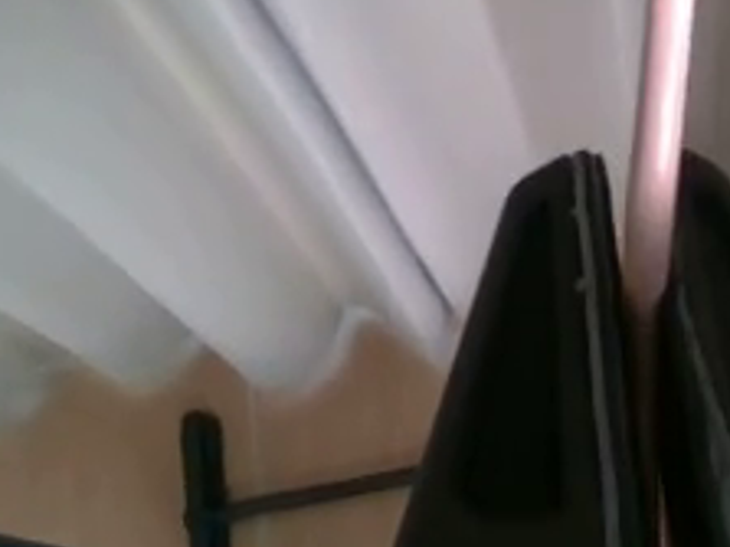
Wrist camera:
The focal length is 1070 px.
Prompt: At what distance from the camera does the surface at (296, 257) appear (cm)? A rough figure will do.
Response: 107 cm

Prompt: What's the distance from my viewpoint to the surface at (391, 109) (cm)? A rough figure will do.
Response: 75 cm

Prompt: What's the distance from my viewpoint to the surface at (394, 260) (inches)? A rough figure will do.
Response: 37 in

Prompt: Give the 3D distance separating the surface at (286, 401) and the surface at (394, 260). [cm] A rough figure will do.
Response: 41 cm

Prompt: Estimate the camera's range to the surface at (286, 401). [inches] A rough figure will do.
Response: 51 in

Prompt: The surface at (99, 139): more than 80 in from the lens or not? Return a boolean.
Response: false

